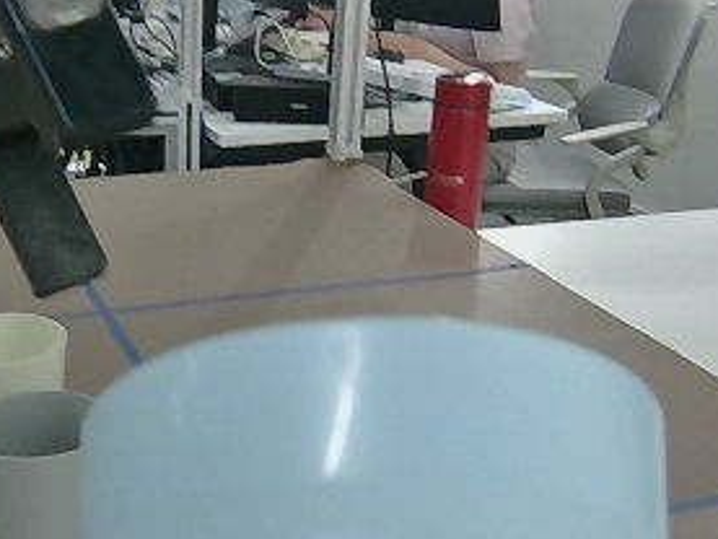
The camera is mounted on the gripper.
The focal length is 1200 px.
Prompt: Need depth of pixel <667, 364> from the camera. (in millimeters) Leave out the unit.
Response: 922

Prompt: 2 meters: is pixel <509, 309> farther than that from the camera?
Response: no

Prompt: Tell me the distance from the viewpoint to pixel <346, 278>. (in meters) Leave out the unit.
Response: 1.065

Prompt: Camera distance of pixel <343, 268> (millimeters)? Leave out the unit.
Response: 1087

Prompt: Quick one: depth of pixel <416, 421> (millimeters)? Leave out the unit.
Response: 134

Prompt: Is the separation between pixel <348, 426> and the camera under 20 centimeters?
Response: yes

